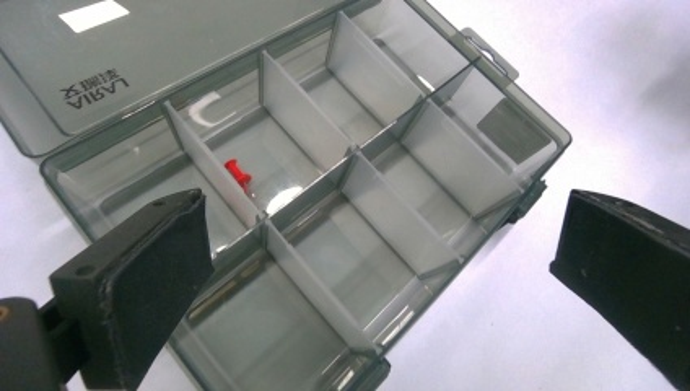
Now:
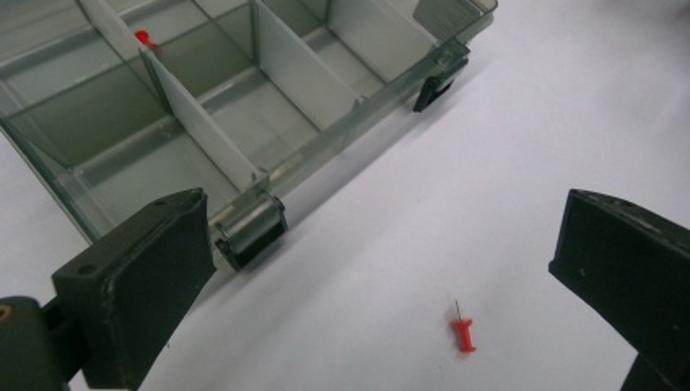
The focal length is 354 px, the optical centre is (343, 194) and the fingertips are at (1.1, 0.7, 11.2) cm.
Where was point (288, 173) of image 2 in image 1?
[399, 335]
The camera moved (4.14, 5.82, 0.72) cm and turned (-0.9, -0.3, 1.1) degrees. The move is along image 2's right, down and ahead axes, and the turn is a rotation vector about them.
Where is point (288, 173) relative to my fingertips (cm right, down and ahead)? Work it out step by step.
Same point in image 1: (399, 335)
Lens distortion: small
Corrected for the turn = (399, 335) rotated by (0.9, 0.3, -1.1) degrees = (403, 328)
Disparity in y = 328 - 173 = 155 px
Pixels from centre = 328 - 194 = 134 px
Depth = (focal length * move down - pixels from centre * move ahead) / disparity = (354 * 5.82 - 134 * 0.72) / 155 = (2060.28 - 96.48) / 155 = 1963.8 / 155 = 12.7 cm
Right of the camera = (x - centre x) * depth / focal length = (288 - 343) * 12.7 / 354 = -2.0 cm
Down from the camera = (y - centre y) * depth / focal length = (173 - 194) * 12.7 / 354 = -0.8 cm
From the fingertips = (right, down, depth) - fingertips = (-2.0, -0.8, 12.7) - (1.1, 0.7, 11.2) = (-3.1, -1.5, 1.5) cm
Would closing now pinch that exact spot? no
